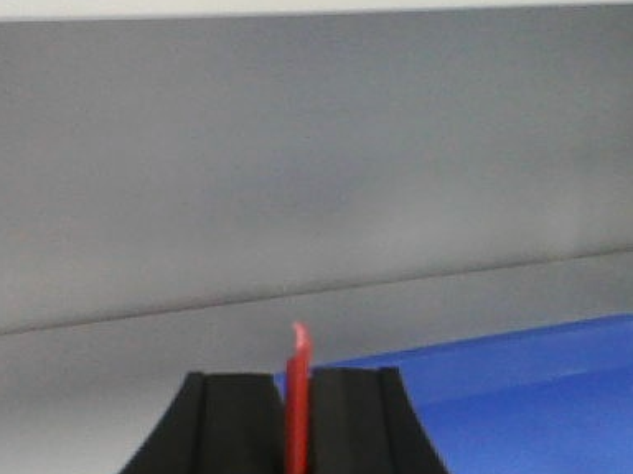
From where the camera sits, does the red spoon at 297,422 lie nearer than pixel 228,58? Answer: yes
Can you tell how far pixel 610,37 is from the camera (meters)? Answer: approx. 0.785 m
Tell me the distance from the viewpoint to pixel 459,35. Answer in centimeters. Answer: approx. 73.2 cm
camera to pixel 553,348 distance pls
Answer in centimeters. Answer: approx. 57.6 cm
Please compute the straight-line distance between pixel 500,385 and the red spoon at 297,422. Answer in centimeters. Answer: approx. 48.3 cm
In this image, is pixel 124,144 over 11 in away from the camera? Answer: yes
